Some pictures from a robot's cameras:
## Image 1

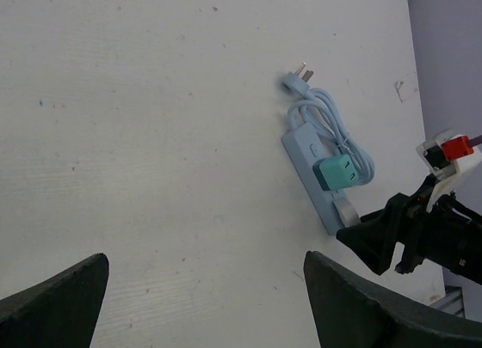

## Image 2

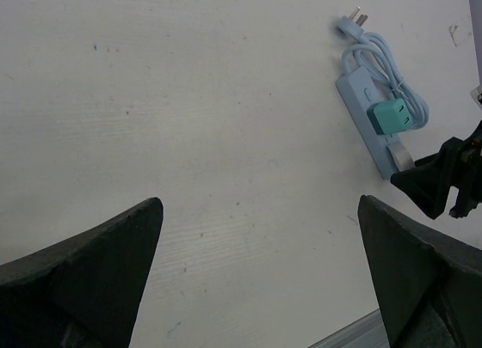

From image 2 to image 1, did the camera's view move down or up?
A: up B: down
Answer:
A
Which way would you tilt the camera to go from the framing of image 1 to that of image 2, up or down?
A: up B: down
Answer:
B
